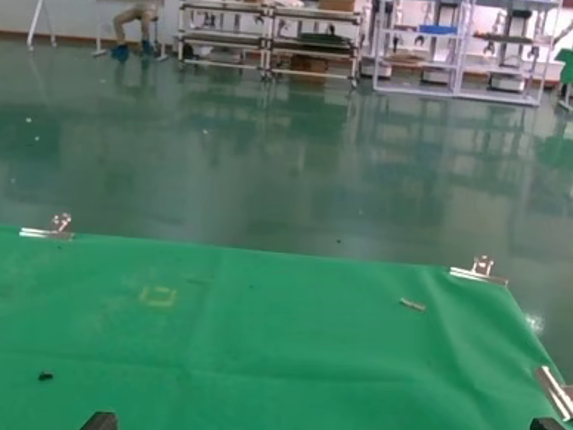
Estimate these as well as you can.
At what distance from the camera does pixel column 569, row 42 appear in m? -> 5.24 metres
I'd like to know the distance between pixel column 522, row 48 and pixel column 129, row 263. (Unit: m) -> 5.37 metres
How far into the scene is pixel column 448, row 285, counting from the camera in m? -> 0.74 metres
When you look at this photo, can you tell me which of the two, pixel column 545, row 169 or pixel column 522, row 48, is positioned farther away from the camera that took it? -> pixel column 522, row 48
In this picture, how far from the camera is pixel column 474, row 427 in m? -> 0.51 metres
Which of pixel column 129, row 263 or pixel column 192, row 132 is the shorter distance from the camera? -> pixel column 129, row 263
